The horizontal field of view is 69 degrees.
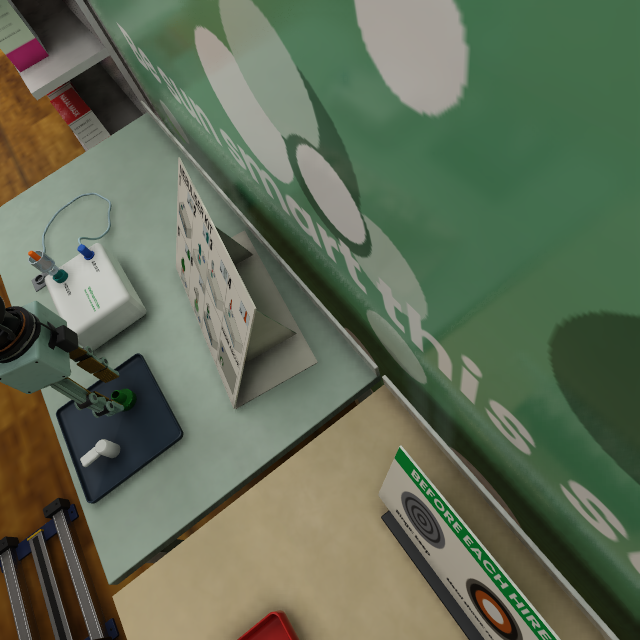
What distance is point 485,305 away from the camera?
15.89 inches

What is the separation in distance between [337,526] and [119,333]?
2.195ft

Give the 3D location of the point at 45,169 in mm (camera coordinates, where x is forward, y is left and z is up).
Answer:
(2887, 1710, 938)

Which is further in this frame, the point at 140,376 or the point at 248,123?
the point at 140,376

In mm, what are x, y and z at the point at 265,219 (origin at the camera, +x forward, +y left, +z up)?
(1121, 132, 243)

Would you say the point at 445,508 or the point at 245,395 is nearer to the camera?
the point at 445,508

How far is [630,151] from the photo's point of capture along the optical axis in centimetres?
19.6

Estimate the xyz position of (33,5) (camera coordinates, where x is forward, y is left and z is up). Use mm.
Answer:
(1819, 1125, 1235)

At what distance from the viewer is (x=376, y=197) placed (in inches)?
18.01

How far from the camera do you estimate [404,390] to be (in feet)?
3.240

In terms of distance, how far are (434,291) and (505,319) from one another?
0.106 m

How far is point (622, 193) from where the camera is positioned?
0.212 m

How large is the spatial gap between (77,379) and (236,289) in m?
0.538

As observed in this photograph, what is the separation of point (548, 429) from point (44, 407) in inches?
84.36

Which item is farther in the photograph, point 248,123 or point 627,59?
point 248,123

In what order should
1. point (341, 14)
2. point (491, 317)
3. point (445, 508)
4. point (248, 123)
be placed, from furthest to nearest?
point (248, 123), point (445, 508), point (491, 317), point (341, 14)

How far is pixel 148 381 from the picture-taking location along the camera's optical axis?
100.5 cm

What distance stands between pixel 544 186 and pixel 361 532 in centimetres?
67.6

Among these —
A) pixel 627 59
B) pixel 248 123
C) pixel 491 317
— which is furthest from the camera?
pixel 248 123

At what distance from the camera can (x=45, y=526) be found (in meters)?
1.752

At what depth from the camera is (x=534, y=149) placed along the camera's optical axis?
24.1 cm

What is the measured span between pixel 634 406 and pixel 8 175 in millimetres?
3567

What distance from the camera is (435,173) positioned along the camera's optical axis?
1.106 feet
